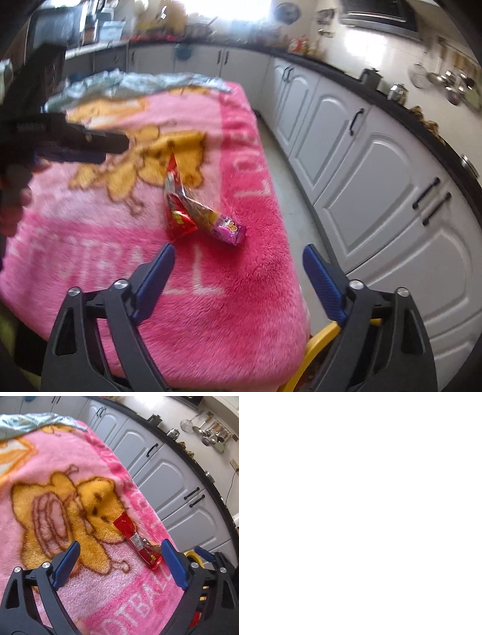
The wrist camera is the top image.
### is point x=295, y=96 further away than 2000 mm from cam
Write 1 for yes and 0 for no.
0

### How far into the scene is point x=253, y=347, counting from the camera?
~11.6 cm

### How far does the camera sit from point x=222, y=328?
~12.5 cm

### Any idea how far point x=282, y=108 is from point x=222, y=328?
~138.8 cm

